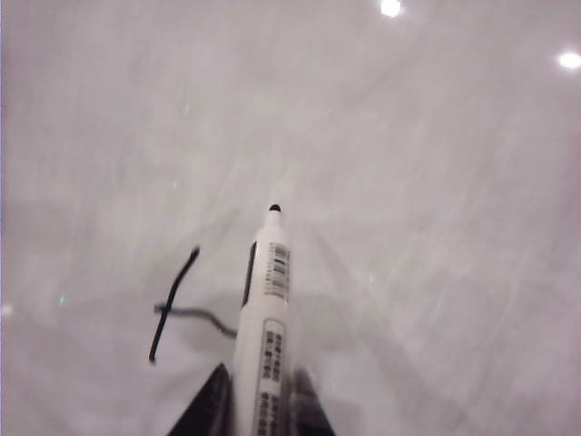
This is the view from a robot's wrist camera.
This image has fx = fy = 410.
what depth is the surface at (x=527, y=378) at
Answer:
19.1 cm.
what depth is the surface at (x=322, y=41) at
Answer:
17.6 cm.
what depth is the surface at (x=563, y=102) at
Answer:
16.7 cm.
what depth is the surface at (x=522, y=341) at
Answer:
18.8 cm.
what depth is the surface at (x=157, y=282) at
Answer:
21.0 cm.
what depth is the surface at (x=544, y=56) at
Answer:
16.5 cm.
